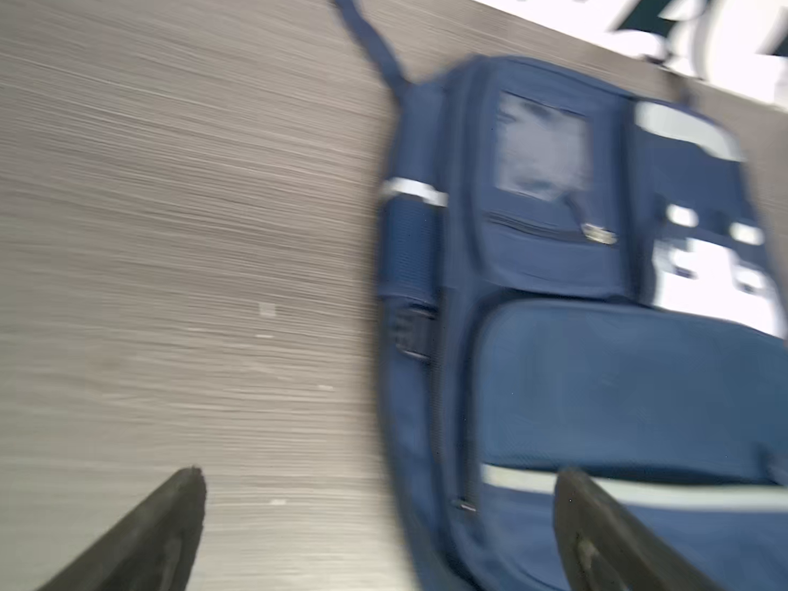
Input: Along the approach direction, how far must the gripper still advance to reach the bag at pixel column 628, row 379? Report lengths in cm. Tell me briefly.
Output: Roughly 12.5 centimeters ahead of the tips.
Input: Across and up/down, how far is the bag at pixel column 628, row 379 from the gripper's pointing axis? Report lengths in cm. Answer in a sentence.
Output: It's 17.2 centimeters right and 7.0 centimeters down in the gripper's frame.
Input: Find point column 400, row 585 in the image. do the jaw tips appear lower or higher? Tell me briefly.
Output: In the image, the jaw tips appear higher than point column 400, row 585.
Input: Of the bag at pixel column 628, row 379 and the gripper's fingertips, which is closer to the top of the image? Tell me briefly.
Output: The bag at pixel column 628, row 379 is closer to the top edge than the gripper's fingertips.
